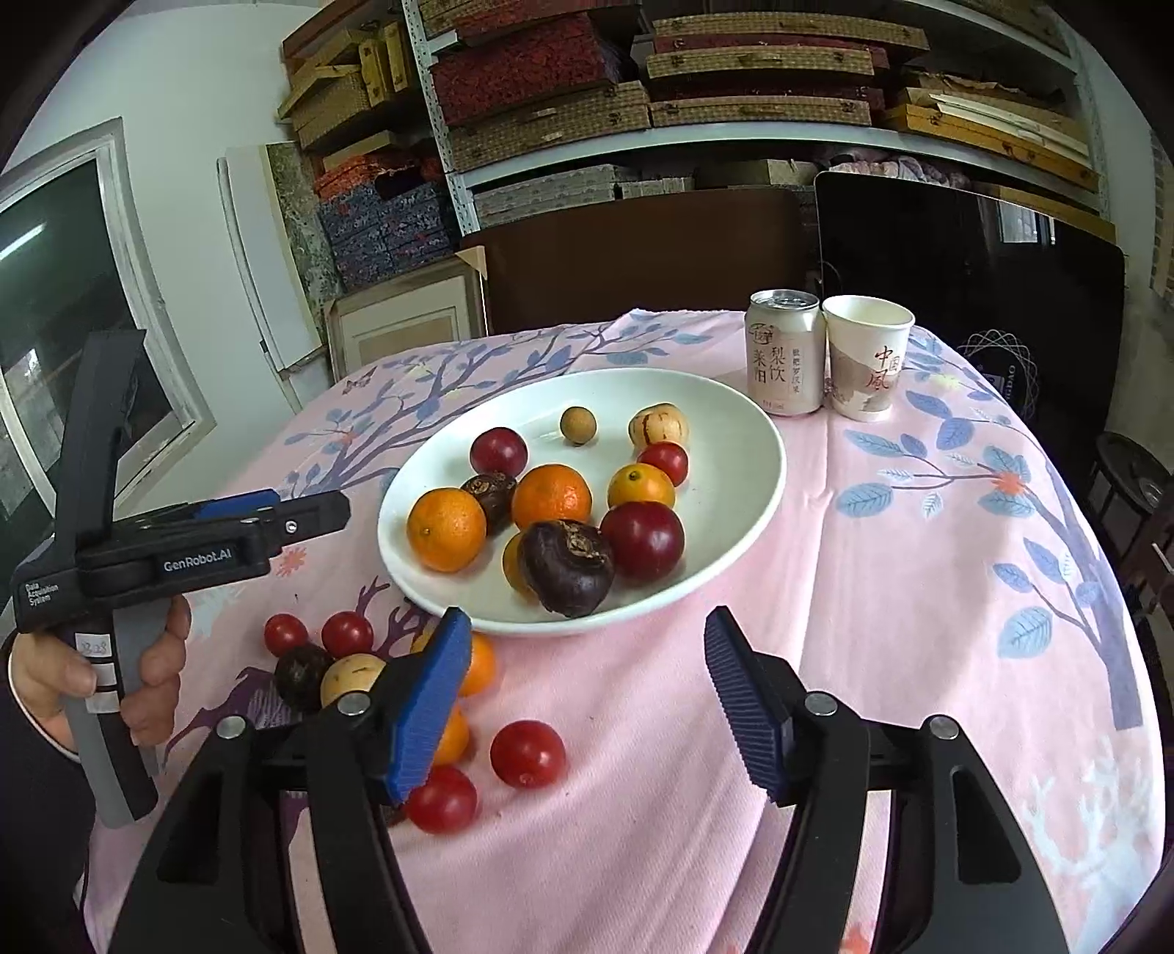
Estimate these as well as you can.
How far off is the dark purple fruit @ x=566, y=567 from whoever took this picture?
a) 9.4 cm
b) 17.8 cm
b
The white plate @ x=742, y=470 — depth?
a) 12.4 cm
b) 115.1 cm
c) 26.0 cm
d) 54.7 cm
c
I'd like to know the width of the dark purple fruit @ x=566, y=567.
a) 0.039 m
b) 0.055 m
a
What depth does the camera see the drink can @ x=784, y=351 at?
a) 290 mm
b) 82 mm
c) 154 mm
a
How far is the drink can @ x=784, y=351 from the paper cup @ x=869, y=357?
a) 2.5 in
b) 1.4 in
a
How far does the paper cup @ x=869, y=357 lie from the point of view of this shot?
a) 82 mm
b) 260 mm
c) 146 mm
b
